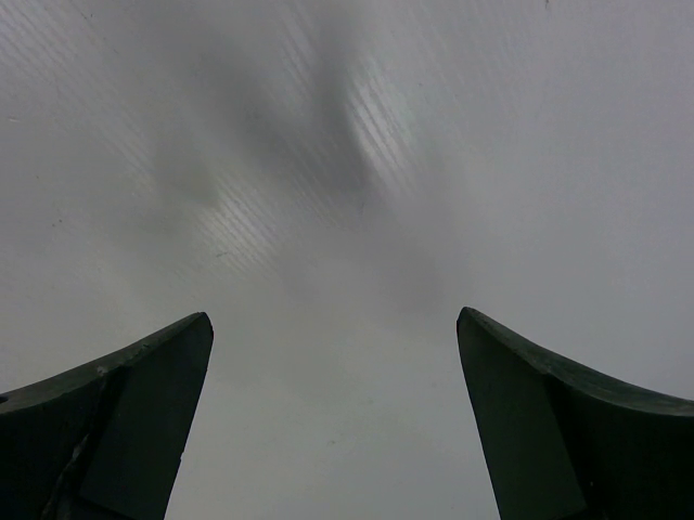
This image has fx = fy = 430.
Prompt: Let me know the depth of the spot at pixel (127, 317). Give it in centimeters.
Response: The depth of the spot at pixel (127, 317) is 19.9 centimetres.

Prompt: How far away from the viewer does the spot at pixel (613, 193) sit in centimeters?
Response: The spot at pixel (613, 193) appears at a camera distance of 22.4 centimetres.

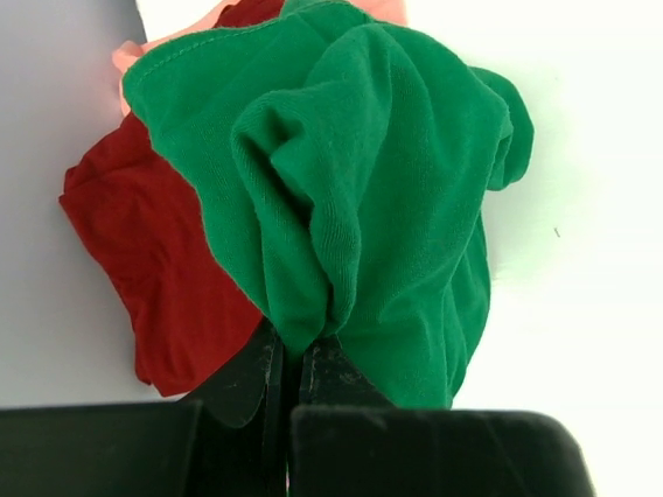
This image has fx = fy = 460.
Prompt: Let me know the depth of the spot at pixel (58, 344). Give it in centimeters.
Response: The depth of the spot at pixel (58, 344) is 30.2 centimetres.

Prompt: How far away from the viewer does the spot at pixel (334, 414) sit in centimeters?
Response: The spot at pixel (334, 414) appears at a camera distance of 3.3 centimetres.

